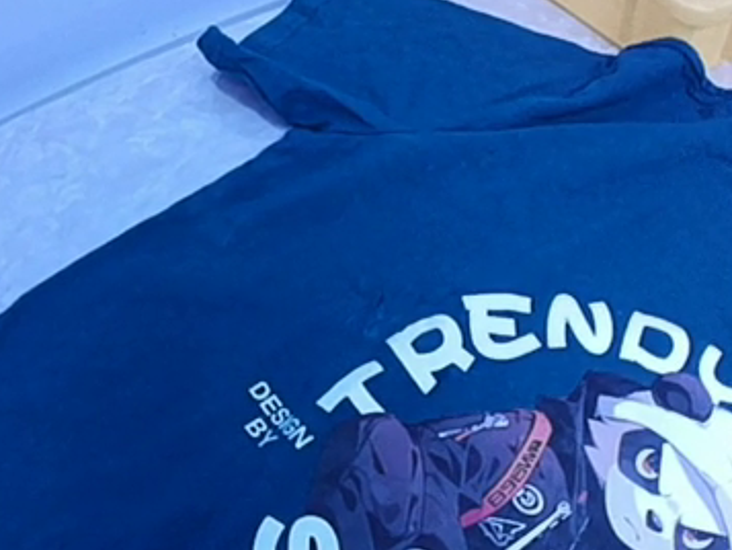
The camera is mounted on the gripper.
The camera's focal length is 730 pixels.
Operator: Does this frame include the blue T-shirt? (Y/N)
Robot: Y
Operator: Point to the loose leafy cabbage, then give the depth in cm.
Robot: Loose leafy cabbage not found
